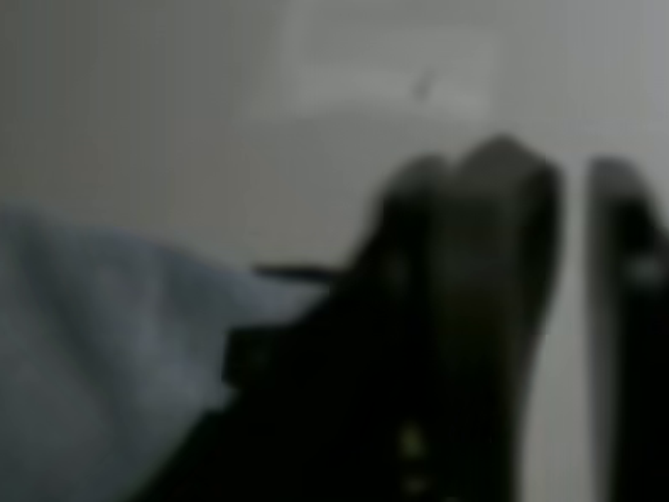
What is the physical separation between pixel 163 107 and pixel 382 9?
2.45 inches

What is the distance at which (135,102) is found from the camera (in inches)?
10.26

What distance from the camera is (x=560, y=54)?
226mm

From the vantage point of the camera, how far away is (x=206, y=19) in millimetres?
260

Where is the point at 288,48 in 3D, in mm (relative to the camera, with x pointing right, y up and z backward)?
(-10, 52, -250)

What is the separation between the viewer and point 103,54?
0.267 meters

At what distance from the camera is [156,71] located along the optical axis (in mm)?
261

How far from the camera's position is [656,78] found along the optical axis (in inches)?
8.50

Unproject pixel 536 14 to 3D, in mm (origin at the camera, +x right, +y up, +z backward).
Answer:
(51, 60, -230)

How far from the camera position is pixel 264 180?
0.244m

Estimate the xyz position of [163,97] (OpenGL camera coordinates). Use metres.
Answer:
(-0.042, 0.039, -0.259)

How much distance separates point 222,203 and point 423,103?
57mm

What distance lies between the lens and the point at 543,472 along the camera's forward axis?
20.8 cm

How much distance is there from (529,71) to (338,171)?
2.11 inches

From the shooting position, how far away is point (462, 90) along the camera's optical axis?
232 mm
